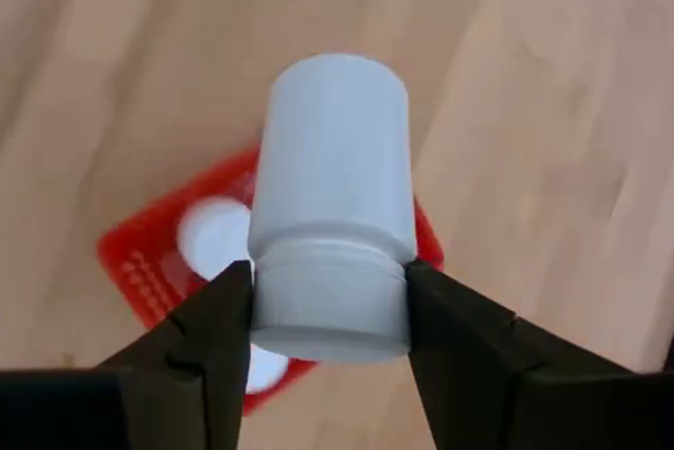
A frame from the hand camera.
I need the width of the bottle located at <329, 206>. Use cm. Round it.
My estimate is 4 cm.
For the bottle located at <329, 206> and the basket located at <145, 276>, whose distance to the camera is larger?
The basket is further.
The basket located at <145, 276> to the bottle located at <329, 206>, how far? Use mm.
Straight line: 149 mm.
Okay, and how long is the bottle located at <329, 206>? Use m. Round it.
0.07 m.
